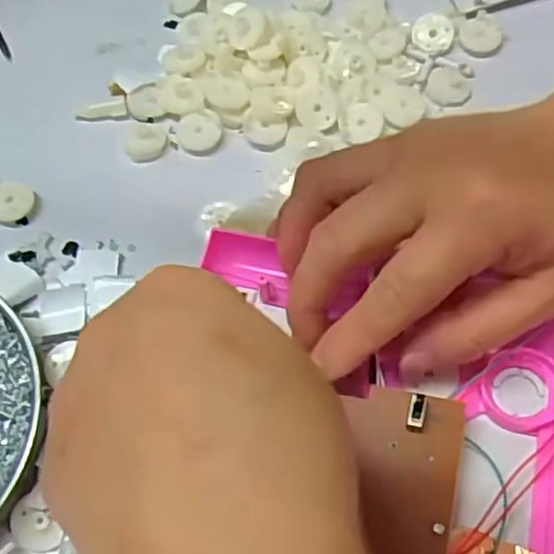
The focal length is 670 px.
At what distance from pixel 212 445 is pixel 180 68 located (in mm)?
273

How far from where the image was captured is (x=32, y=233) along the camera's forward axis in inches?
13.02

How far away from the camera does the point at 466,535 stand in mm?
226

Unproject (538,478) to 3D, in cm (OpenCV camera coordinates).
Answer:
(9.3, 7.1, 23.3)

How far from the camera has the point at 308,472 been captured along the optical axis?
0.460 feet

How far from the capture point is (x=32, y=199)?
1.112 feet

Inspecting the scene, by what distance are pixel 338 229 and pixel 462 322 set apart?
54 mm

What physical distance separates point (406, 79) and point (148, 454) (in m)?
0.277

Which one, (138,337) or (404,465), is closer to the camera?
(138,337)

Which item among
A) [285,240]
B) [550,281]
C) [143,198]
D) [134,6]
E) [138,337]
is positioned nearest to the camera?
[138,337]

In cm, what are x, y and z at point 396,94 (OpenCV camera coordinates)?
(6.3, -9.6, 35.8)

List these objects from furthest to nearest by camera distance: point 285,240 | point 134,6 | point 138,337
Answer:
1. point 134,6
2. point 285,240
3. point 138,337

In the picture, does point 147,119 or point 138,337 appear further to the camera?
point 147,119

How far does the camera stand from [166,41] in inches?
15.43

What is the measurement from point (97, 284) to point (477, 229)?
180mm

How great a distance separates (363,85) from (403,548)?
9.44 inches

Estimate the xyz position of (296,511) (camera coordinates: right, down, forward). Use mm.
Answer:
(4, 47, 132)

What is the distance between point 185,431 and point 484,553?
0.441ft

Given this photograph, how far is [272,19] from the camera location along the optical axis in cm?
37.4

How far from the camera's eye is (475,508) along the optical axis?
233 mm

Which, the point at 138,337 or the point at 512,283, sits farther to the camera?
the point at 512,283

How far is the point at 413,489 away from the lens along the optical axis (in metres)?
0.230

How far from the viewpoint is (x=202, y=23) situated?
386 millimetres
